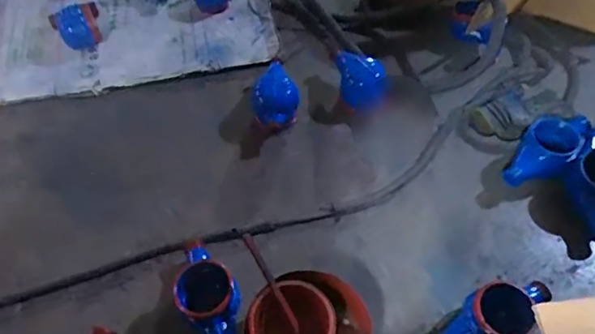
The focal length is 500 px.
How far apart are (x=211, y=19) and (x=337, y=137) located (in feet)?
1.244

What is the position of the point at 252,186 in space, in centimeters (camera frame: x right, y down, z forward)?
(-8.8, 3.7, 97.1)

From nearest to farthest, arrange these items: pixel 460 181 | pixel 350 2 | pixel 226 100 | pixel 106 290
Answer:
pixel 106 290, pixel 460 181, pixel 226 100, pixel 350 2

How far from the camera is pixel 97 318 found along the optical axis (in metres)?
0.767

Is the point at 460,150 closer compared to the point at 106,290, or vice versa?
the point at 106,290

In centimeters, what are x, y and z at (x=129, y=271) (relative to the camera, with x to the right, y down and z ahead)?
(-26.3, 16.3, 77.6)

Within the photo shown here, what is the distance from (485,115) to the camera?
0.904 meters

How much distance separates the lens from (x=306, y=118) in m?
0.974

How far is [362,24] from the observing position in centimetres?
118.4

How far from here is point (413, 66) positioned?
1027 millimetres

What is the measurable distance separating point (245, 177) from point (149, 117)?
21.8cm

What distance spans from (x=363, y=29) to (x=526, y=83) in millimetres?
388

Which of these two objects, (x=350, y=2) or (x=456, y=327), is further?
(x=350, y=2)

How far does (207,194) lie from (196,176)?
0.142 feet

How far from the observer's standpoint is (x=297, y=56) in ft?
3.584

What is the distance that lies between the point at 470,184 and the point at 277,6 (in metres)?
0.610

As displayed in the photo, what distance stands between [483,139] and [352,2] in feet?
1.548

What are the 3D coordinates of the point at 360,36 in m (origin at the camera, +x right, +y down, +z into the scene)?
(0.148, -0.306, 1.169)

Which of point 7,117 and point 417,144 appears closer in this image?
point 417,144

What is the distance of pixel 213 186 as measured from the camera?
3.343 feet

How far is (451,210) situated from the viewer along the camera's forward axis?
83.0 cm

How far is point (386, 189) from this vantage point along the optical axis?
33.44 inches

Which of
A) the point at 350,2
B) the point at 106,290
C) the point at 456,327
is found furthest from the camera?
the point at 350,2
